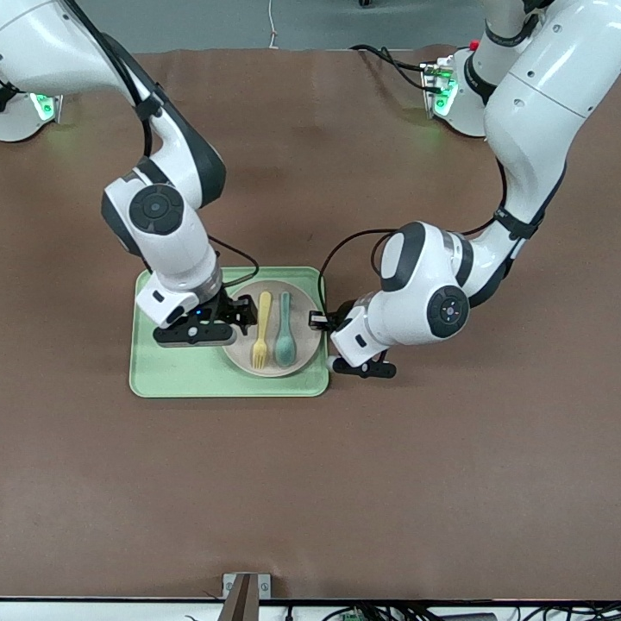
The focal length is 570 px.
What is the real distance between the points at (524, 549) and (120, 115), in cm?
121.1
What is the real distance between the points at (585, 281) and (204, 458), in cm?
84.2
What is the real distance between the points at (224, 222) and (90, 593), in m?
0.75
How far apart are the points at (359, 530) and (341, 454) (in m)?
0.13
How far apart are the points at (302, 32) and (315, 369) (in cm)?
191.8
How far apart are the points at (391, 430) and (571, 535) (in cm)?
34.5
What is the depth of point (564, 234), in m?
1.20
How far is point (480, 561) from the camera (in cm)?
97.2
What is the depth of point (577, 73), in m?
0.63
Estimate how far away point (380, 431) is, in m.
1.05
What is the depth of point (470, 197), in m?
1.24
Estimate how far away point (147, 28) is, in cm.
254.5
